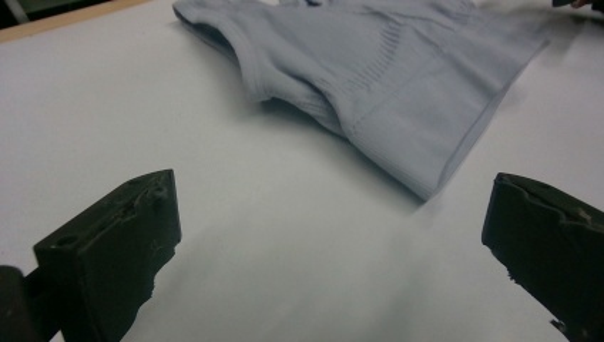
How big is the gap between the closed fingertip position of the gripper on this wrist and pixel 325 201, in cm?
7.0

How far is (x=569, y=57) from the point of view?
0.981ft

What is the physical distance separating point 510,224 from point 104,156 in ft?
0.731

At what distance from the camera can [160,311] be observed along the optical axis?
137 mm

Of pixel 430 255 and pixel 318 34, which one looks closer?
pixel 430 255

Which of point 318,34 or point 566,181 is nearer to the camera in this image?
point 566,181

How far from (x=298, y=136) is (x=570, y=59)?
287mm

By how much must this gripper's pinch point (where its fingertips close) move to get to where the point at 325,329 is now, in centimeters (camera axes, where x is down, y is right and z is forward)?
(6.7, 0.0, 2.2)

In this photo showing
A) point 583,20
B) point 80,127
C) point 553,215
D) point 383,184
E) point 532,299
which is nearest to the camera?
point 553,215

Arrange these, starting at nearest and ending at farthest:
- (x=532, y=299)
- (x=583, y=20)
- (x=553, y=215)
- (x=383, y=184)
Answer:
(x=553, y=215) < (x=532, y=299) < (x=383, y=184) < (x=583, y=20)

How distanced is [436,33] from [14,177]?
312mm

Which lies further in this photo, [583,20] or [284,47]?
[583,20]

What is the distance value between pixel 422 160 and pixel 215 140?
0.447 feet

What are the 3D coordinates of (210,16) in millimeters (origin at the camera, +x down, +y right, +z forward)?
(-135, -81, 269)

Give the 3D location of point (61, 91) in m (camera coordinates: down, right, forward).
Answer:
(-0.065, -0.197, 0.251)

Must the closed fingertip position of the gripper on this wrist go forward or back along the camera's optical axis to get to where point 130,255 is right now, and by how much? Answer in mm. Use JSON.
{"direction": "back", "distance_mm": 45}

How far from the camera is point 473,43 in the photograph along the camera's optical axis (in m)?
0.244

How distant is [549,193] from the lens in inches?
2.90

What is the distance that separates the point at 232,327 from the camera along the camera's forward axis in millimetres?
133

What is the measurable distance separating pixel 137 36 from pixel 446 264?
35.1 cm

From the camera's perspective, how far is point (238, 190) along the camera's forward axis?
184 millimetres

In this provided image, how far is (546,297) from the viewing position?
7.2 centimetres

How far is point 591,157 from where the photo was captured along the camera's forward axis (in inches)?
8.13

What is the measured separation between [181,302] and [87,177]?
10.8 centimetres

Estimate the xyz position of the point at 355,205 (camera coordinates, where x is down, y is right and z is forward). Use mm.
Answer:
(20, 31, 178)

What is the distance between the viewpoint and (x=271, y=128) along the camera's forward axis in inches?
8.76

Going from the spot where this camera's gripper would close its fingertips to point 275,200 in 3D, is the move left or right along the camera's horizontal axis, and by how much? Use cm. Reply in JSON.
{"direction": "left", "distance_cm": 2.5}
